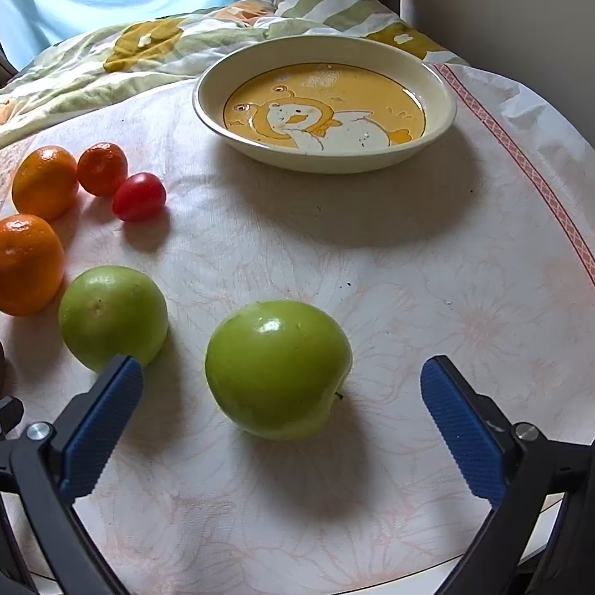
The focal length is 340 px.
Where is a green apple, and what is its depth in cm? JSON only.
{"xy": [278, 361], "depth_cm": 10.5}
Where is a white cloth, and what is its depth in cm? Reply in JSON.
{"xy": [499, 251], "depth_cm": 17.4}
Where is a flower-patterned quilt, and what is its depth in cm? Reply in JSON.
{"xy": [99, 68], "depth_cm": 73.3}
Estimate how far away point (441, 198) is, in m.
0.198
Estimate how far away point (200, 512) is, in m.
0.114
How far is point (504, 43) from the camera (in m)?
0.625
